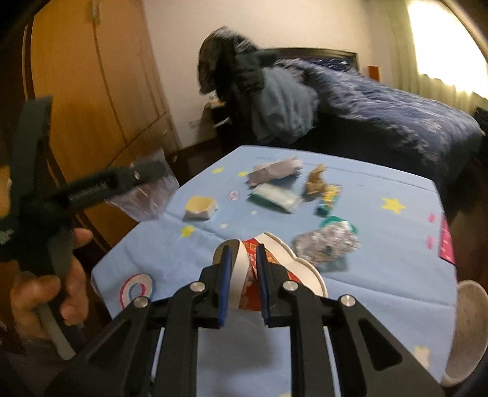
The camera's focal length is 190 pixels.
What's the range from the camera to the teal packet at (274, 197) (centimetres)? 31.7 cm
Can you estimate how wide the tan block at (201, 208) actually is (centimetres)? 5.7 cm
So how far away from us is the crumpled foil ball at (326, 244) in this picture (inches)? 8.5 in
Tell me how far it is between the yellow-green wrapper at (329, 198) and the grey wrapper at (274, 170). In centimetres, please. 11.2 cm
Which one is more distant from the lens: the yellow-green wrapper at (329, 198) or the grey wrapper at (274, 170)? The grey wrapper
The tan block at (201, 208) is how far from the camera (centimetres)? 32.3 cm
